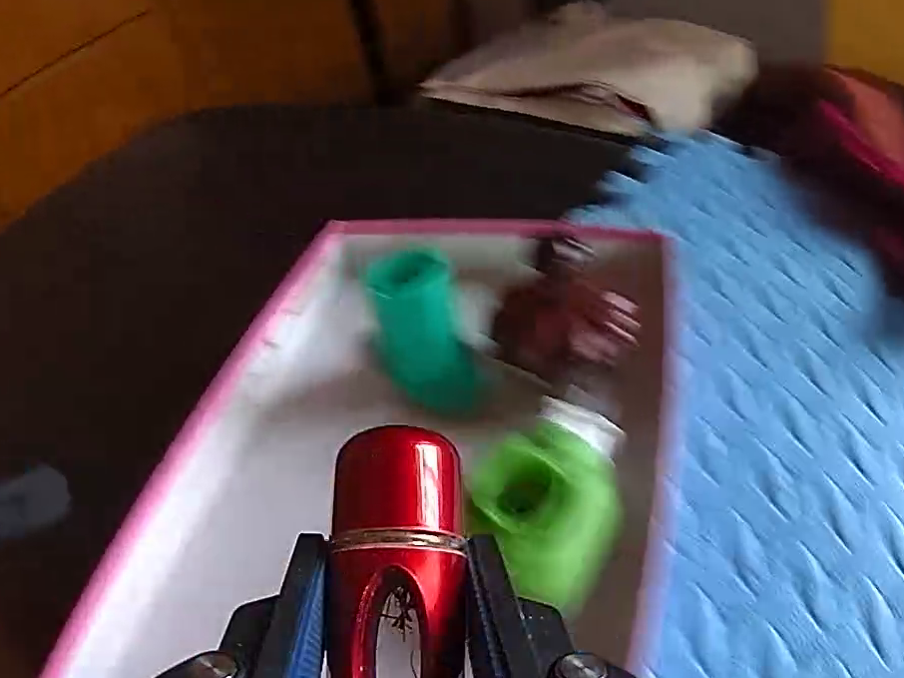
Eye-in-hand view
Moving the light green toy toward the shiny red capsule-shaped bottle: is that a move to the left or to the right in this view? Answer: left
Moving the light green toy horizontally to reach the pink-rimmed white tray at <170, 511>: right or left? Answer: left
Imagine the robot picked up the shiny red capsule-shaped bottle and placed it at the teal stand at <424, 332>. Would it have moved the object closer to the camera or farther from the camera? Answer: farther
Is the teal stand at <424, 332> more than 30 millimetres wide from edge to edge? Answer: Yes
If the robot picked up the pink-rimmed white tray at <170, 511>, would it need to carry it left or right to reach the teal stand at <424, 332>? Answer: right
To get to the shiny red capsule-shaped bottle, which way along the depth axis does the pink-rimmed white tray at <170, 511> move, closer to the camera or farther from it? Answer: closer
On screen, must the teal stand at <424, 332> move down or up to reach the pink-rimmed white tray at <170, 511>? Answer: down
